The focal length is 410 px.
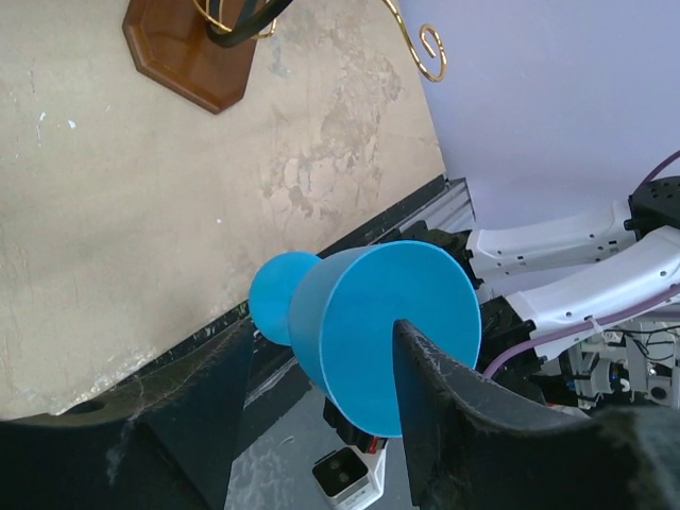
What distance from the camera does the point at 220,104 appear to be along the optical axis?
46.6 centimetres

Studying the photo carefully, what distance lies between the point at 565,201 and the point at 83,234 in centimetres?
77.1

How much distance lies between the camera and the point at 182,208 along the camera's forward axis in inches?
17.36

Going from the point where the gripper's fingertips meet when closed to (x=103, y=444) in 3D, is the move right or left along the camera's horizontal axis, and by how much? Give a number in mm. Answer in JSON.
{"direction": "left", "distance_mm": 24}

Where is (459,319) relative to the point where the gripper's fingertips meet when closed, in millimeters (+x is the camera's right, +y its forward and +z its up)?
(64, 53, -5)

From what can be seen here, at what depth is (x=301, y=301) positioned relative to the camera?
19.3 cm

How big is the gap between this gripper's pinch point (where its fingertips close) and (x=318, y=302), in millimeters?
25

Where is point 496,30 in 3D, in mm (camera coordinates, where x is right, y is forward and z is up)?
(266, 720, 402)

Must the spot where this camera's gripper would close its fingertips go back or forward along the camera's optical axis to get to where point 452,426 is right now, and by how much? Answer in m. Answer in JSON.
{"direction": "back", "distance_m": 0.076}

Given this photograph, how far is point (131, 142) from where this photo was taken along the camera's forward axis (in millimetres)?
406

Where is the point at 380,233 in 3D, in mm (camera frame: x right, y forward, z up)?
(59, 685, 42)

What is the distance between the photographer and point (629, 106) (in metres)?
0.65

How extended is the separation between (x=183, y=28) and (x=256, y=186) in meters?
0.18

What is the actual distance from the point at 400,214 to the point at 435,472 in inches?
25.85

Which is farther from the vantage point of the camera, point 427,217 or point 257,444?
point 427,217

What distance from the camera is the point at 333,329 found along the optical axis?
0.674ft

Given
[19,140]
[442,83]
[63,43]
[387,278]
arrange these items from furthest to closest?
[442,83] → [63,43] → [19,140] → [387,278]

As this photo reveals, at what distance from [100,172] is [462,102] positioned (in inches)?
26.28

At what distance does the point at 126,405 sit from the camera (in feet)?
0.24

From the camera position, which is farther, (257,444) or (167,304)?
(257,444)

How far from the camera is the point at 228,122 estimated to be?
488 millimetres

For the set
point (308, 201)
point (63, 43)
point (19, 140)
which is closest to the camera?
point (19, 140)

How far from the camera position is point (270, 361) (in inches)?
19.87

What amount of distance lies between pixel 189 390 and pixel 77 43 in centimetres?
42.7

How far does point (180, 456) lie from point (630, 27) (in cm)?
79.8

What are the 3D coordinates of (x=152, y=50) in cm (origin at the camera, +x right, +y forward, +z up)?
(-19.4, 41.2, 21.0)
